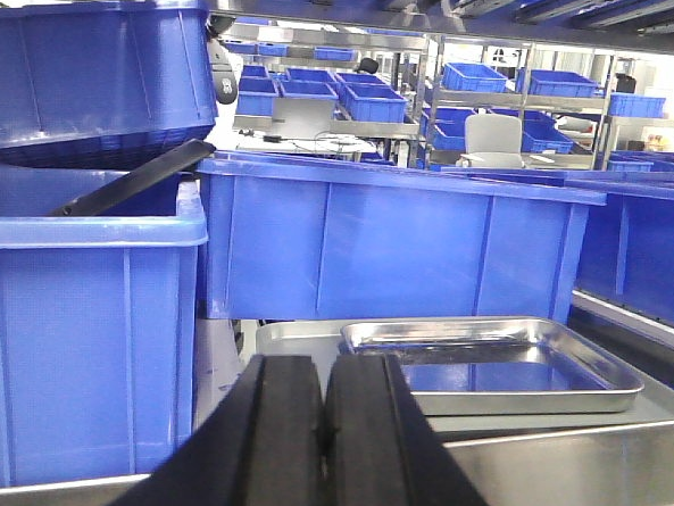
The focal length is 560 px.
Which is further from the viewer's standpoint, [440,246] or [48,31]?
[48,31]

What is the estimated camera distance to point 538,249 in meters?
0.69

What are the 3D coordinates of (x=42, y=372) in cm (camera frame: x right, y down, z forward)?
(-17.0, 6.9, 32.3)

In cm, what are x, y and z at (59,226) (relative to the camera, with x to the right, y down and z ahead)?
(-14.8, -1.4, 29.6)

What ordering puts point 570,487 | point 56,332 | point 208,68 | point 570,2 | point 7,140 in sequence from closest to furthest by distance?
point 56,332 → point 570,487 → point 7,140 → point 208,68 → point 570,2

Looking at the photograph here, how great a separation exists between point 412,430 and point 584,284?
88.5 centimetres

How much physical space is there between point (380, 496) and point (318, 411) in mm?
24

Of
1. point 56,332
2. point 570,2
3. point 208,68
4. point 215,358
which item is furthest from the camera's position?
point 570,2

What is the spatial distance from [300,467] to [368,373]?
2.8cm

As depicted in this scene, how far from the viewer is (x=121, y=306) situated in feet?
1.07

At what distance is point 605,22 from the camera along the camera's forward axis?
1.22 metres

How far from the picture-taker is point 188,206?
0.39 m

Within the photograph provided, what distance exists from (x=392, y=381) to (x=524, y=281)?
63.6 cm

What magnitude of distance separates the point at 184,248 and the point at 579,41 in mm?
1254

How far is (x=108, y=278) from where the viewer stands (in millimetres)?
317

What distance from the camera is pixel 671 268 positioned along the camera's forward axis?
0.76 m

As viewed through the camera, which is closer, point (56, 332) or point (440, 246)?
point (56, 332)

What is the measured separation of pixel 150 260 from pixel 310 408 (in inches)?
9.81

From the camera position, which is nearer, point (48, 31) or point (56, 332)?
point (56, 332)

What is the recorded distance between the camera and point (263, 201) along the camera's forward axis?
59.9 centimetres

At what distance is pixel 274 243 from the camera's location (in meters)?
0.61

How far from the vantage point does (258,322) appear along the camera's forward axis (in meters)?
0.64

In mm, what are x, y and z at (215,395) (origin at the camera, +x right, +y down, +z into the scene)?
(-96, 112, 446)
